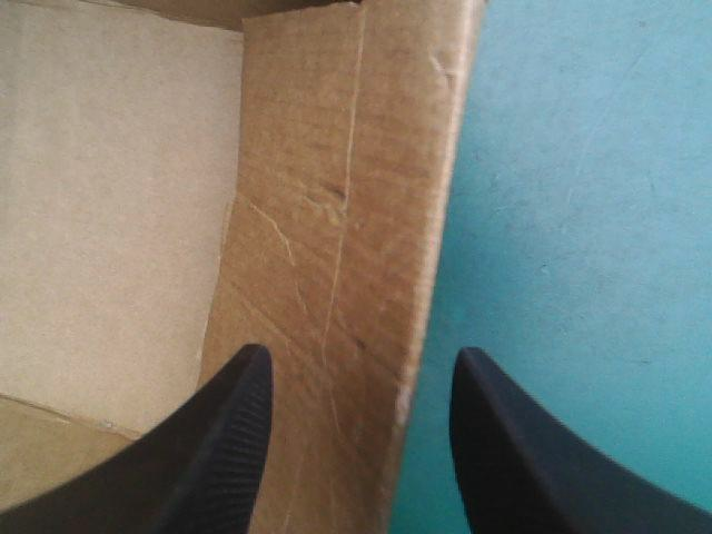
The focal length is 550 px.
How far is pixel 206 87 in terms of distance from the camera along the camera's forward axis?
20.1 centimetres

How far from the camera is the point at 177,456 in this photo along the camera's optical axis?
3.00 inches

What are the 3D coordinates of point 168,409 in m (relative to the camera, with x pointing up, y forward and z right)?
(-0.068, 0.224, -0.076)

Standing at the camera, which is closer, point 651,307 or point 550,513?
point 550,513

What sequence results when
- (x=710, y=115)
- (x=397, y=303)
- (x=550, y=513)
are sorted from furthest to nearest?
1. (x=710, y=115)
2. (x=397, y=303)
3. (x=550, y=513)

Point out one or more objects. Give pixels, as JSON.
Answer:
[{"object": "box wall", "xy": [335, 223]}]

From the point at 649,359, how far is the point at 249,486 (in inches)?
6.30

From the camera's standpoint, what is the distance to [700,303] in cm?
19.6

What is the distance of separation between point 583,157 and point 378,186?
4.55 inches

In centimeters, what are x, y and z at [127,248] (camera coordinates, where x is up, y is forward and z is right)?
(-0.3, 21.6, -8.9)

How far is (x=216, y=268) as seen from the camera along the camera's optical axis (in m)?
0.21

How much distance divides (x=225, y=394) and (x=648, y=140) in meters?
0.17

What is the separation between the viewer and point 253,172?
18.2 centimetres

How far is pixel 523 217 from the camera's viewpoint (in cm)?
20.2

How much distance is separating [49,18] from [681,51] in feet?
0.74

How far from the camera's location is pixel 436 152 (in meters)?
0.10

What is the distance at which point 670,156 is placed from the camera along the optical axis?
7.57 inches

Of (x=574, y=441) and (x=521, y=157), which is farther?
(x=521, y=157)
